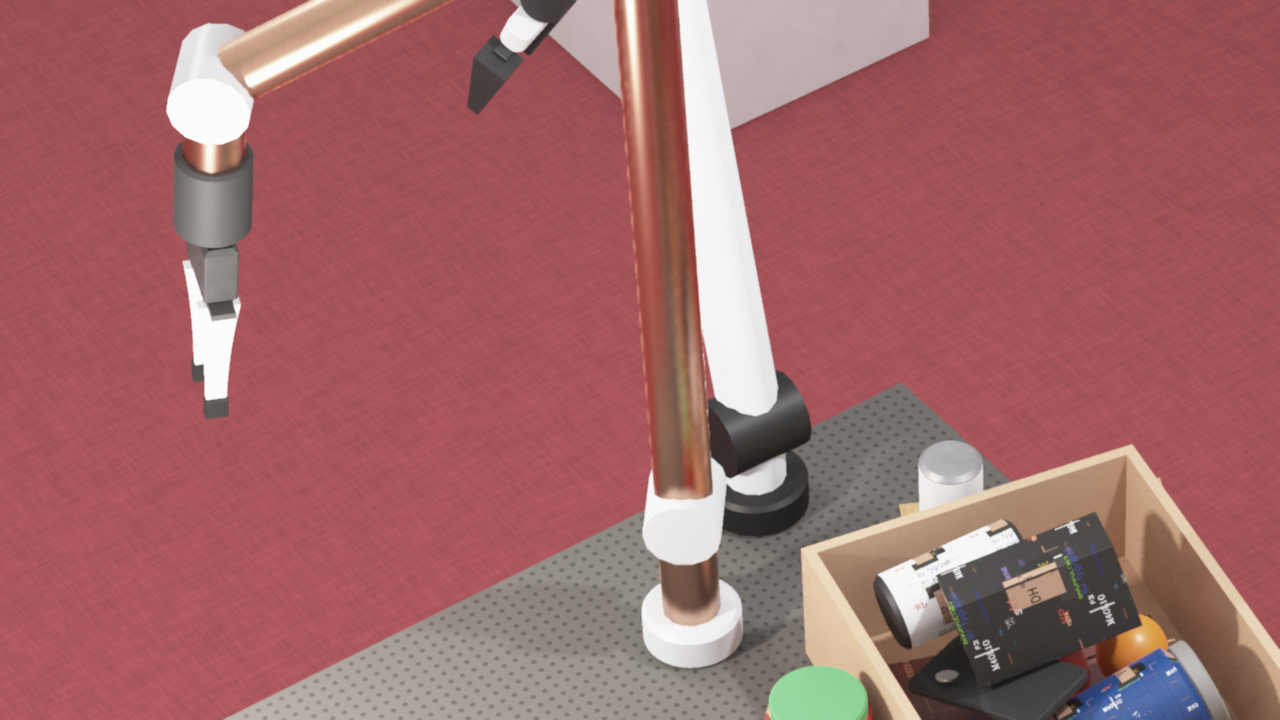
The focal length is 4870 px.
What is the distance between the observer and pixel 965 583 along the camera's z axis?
389.4 cm

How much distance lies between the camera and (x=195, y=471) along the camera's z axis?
555.5 centimetres

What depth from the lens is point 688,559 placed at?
157.04 inches

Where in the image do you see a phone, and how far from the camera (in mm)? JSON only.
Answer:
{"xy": [1003, 696], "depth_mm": 3886}

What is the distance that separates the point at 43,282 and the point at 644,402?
76.4 centimetres

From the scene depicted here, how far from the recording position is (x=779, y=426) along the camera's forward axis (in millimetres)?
4124

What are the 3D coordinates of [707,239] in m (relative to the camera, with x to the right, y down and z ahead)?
(0.056, -0.100, 4.031)

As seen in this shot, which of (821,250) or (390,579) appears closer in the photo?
(390,579)

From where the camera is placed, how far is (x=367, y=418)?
560.7cm

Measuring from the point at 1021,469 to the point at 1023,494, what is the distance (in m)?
1.449

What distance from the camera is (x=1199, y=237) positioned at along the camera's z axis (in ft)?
18.921

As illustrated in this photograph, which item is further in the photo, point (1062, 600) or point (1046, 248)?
point (1046, 248)

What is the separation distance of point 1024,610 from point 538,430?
1758 mm

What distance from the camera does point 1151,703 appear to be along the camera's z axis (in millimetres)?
3859

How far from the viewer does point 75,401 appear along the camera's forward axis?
565.7cm

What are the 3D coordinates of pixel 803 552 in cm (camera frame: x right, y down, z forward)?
(13.4, 15.8, 398.8)

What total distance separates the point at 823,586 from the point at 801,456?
31.2cm
